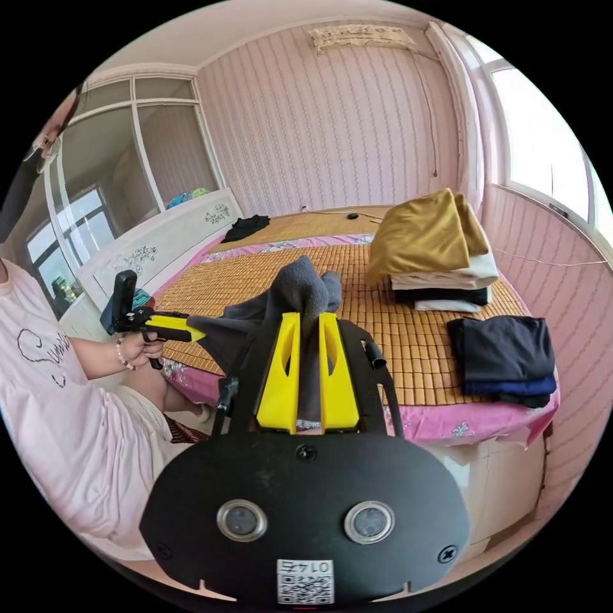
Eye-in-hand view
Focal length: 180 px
How far off is the point at (252,165) from whoever took this picture? -> Somewhere near 1.46 m.
How far off is the point at (221,159) from whoever took this picture? -> Somewhere near 1.41 m.
How far off is the point at (400,177) from whoever took this picture? -> Somewhere near 1.30 m.
